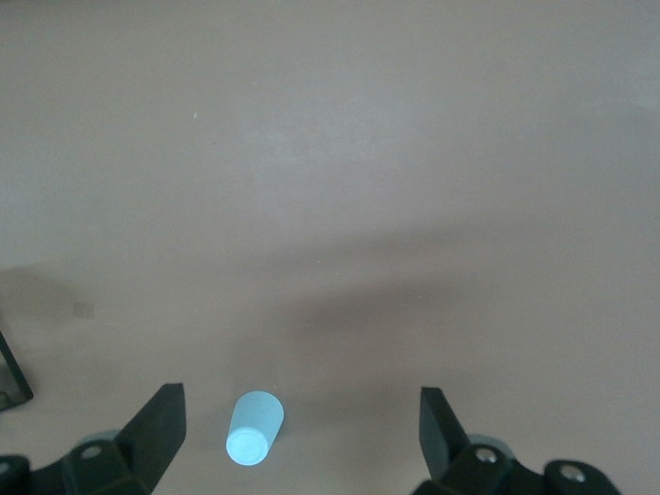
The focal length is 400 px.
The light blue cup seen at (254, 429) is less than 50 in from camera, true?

yes

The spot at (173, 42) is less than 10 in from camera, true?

no

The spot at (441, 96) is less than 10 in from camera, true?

no

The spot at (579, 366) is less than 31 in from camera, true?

yes

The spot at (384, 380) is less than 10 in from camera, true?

no

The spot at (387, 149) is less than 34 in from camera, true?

yes

